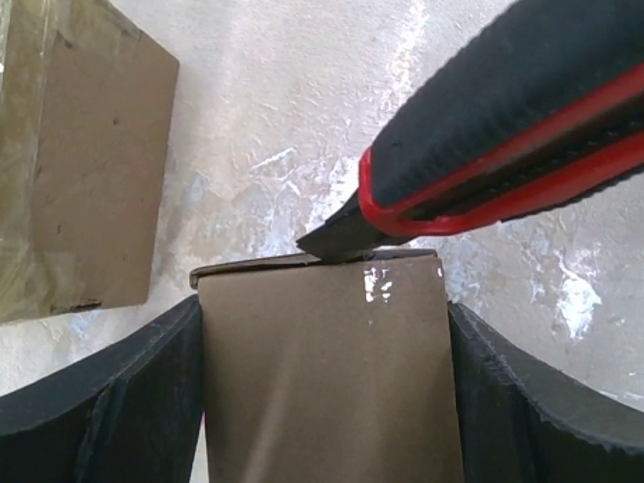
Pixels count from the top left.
Q: Quick one: the point at (42, 417) nearer the lens than the small brown express box at (323, 431)?
A: Yes.
Q: What's the camera depth reading for the point at (61, 402)?
A: Around 8.2 cm.
Q: Please give distance of the point at (288, 44) from the small brown express box at (323, 431).
A: Around 17.4 cm.
Q: What's the front-to-back distance from the point at (518, 378) to the point at (288, 44), relative to the camera?
A: Around 15.0 cm.
